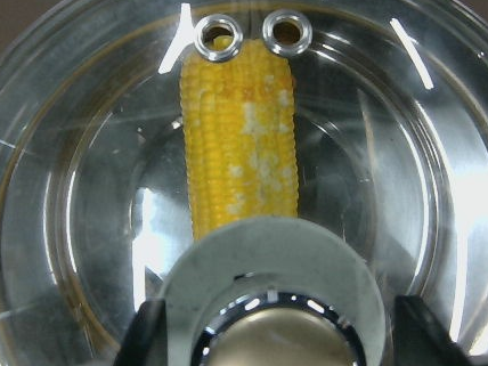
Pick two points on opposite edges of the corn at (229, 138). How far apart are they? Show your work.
True size ~ 4.8 cm
Edge pixels: (185, 142), (293, 133)
Apparent size = sqrt((293 - 185)**2 + (142 - 133)**2) = 108 px
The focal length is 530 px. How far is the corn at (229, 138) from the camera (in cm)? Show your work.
Distance from the camera = focal length * true size / apparent size = 530 * 4.8 / 108 = 23.6 cm
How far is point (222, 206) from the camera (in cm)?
22.8
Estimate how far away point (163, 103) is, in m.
0.26
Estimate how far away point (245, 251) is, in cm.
15.9
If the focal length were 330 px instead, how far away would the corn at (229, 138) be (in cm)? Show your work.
Distance from the camera = focal length * true size / apparent size = 330 * 4.8 / 108 = 14.7 cm
